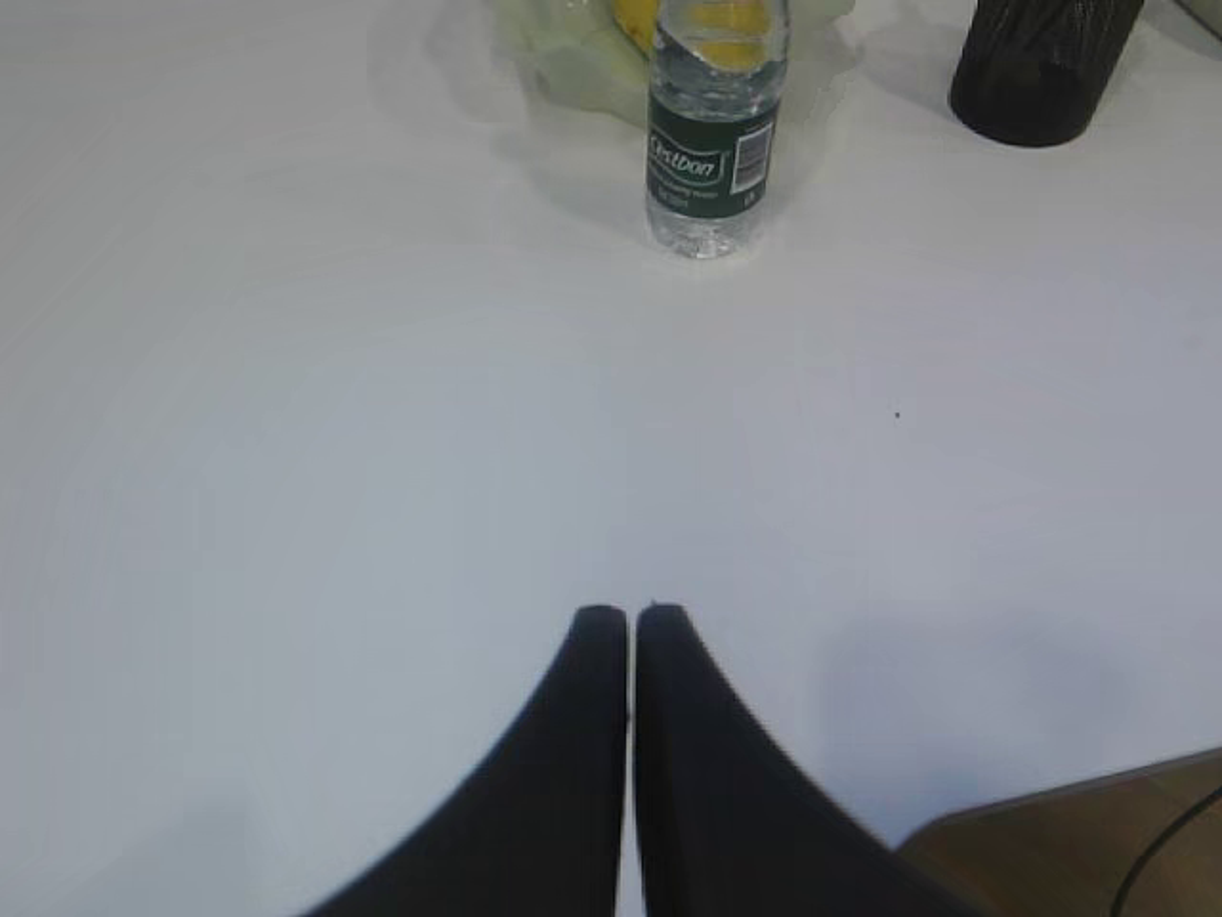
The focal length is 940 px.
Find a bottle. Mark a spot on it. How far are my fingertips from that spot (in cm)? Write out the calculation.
Where the fingertips would meet: at (630, 674), depth ≈ 12.0 cm
Bottle: at (711, 134), depth ≈ 41.5 cm
Ahead = object depth - fingertip depth = 41.5 - 12.0 = 29.5 cm
Right of the fingertips ≈ 4.1 cm
Down from the fingertips ≈ -16.1 cm
Straight-line distance = √(ahead² + right² + down²) = √(29.5² + 4.1² + (-16.1)²) = 33.9 cm
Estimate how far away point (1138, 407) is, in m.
0.419
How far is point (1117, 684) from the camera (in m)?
0.344
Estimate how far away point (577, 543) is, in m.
0.380
